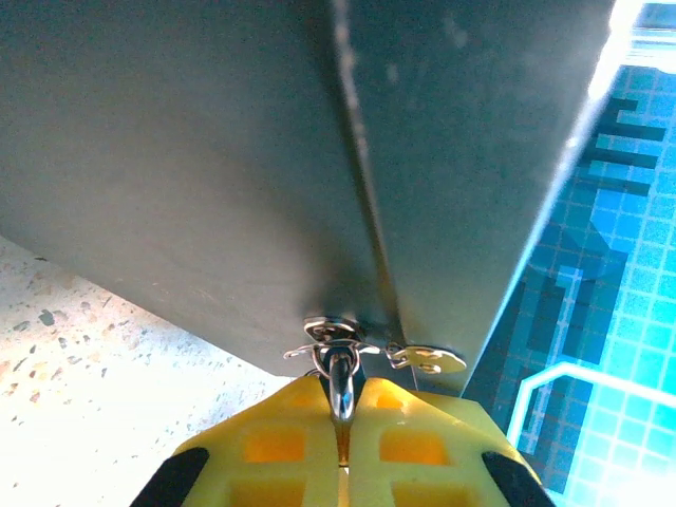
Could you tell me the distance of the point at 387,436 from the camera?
0.068 meters

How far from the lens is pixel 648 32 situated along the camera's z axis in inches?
23.46

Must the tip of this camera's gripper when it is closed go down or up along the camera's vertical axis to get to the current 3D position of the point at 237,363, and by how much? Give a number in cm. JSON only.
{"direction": "down", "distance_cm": 2.0}

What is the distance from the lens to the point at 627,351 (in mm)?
607

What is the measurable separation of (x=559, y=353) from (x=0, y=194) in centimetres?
71.3

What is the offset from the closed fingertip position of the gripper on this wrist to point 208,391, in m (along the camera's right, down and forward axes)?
(-0.059, 0.027, 0.089)

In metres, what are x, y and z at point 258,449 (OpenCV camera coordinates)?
(-0.014, 0.033, 0.069)

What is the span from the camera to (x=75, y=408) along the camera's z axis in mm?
119

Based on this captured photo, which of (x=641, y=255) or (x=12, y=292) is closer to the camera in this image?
(x=12, y=292)

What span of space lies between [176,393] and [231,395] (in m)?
0.045

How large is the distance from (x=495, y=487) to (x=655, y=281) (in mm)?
711

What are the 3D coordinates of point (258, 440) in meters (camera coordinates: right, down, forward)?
(-0.013, 0.032, 0.069)

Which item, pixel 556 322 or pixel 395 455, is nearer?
pixel 395 455

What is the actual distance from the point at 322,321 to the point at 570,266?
66.0cm

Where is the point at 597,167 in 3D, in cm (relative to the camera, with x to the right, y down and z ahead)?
(40.8, -13.4, 64.0)

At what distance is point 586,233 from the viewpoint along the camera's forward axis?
63.7 centimetres

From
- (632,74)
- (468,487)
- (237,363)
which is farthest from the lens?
(632,74)

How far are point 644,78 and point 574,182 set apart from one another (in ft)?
0.609

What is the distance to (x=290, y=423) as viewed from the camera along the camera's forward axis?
0.071 m

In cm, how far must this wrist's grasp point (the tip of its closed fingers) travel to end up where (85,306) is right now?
7.7

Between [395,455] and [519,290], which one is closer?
[395,455]

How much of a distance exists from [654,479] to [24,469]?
0.765 meters

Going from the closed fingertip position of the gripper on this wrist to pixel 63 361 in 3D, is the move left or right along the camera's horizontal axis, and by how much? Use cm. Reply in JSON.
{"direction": "left", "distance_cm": 7.6}

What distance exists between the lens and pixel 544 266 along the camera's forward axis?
652 millimetres

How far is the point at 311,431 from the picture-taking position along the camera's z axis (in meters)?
0.069

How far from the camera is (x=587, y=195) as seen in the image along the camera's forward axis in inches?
25.24

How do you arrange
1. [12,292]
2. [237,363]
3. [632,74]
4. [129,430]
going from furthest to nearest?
[632,74] → [237,363] → [129,430] → [12,292]
